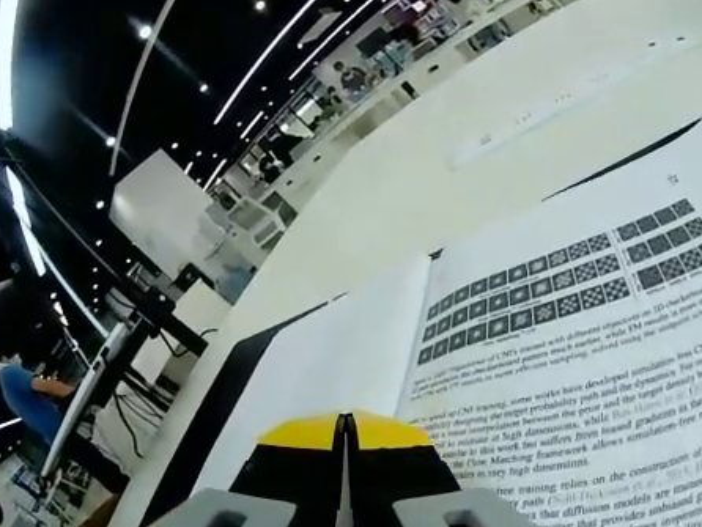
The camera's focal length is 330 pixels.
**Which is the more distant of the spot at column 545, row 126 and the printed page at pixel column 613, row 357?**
The spot at column 545, row 126 sits farther back.

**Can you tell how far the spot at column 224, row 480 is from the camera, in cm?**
Close to 19cm.

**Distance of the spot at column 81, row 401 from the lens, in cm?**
Close to 29cm.

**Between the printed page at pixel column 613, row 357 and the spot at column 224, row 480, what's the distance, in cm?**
I get 24cm.

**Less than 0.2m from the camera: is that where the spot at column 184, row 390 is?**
No.

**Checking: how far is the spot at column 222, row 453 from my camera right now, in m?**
Approximately 0.22m.

